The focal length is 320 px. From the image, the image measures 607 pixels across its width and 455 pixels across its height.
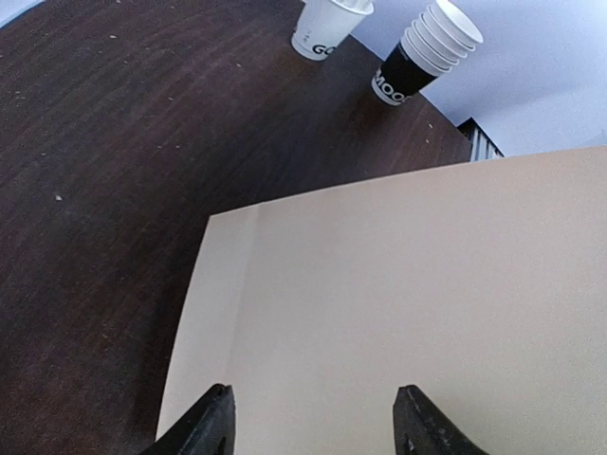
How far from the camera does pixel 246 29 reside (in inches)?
15.27

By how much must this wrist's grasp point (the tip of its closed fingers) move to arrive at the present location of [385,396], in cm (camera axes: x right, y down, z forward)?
(2.6, 0.5, 1.1)

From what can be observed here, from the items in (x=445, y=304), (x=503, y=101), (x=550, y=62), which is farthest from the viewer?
(x=503, y=101)

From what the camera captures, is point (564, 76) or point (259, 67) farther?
point (564, 76)

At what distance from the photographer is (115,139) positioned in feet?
0.87

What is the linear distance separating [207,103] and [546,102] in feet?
1.99

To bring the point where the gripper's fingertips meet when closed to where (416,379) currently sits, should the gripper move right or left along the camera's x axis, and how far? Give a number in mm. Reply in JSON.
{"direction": "right", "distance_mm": 36}

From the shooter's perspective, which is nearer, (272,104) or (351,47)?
(272,104)

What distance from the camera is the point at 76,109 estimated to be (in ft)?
0.82

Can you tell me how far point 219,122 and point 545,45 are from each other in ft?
1.82

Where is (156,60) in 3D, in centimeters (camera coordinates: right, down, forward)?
(-18.6, -21.1, 31.0)

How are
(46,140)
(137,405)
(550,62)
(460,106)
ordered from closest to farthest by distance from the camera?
1. (137,405)
2. (46,140)
3. (550,62)
4. (460,106)

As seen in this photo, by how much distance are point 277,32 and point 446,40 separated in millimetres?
246

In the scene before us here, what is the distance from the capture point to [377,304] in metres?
0.13

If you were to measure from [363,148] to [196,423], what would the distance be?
39.1cm

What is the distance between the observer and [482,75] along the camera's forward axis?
50.0cm

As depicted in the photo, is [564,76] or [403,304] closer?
[403,304]

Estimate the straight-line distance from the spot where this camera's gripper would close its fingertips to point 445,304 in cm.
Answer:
6.1

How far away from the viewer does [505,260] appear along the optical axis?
11.1 cm

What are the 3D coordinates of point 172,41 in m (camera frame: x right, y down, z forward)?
(-0.178, -0.249, 0.328)

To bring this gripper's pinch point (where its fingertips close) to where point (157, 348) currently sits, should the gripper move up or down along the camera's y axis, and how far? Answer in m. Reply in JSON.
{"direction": "down", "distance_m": 0.040}

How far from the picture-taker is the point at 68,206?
0.23 metres

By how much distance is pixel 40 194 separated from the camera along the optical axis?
217mm

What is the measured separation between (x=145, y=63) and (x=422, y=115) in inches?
17.27

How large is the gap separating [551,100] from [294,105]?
504mm

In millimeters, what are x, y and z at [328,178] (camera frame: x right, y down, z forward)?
(19, -67, 366)

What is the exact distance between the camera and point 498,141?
1.977 ft
